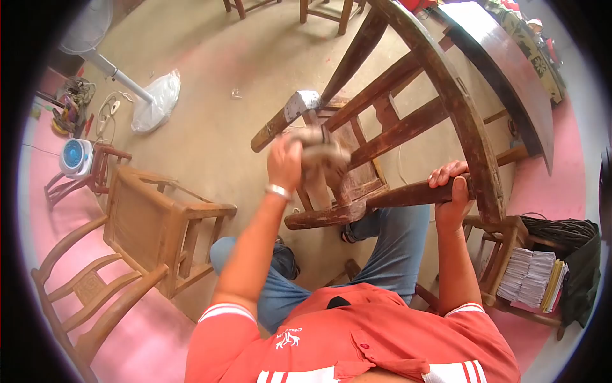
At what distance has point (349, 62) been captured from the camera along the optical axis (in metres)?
0.335

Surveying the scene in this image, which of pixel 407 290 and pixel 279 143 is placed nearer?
pixel 279 143

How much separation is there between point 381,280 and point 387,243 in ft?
0.326

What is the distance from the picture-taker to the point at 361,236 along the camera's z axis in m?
0.717

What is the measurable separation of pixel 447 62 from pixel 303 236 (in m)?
0.826

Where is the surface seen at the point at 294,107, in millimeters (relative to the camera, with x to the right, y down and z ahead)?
(-61, -247, 502)

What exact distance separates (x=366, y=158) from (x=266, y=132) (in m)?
0.389

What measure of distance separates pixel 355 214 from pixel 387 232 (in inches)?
4.00

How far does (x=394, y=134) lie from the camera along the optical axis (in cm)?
28.3

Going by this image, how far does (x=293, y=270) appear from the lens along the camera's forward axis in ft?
2.435

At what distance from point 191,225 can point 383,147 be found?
56.9 centimetres

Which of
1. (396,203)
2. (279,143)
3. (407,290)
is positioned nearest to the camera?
(279,143)

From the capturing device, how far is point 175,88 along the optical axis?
80.8 cm

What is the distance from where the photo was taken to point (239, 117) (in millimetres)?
875

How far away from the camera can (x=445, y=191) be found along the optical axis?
0.250 metres

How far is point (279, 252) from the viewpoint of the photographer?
2.339 ft

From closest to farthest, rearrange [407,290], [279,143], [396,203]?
[279,143] → [396,203] → [407,290]

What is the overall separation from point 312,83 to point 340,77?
62.0cm

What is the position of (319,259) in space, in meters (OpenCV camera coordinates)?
(0.012, 0.301, 0.904)

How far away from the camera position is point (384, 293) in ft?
1.374

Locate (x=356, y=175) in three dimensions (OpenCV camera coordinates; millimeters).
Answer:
(118, -63, 569)

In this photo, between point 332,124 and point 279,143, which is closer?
point 279,143
